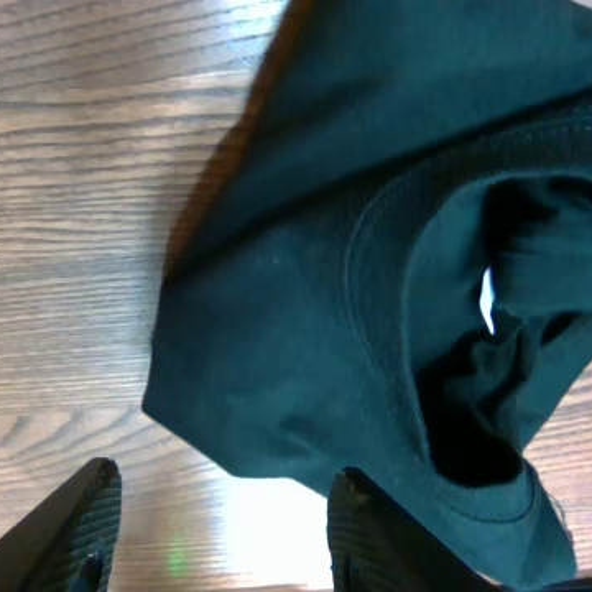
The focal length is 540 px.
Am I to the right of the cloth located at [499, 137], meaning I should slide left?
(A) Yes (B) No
(B) No

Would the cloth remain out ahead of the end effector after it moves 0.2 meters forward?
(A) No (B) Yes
(A) No

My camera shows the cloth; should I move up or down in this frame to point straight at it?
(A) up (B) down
(A) up

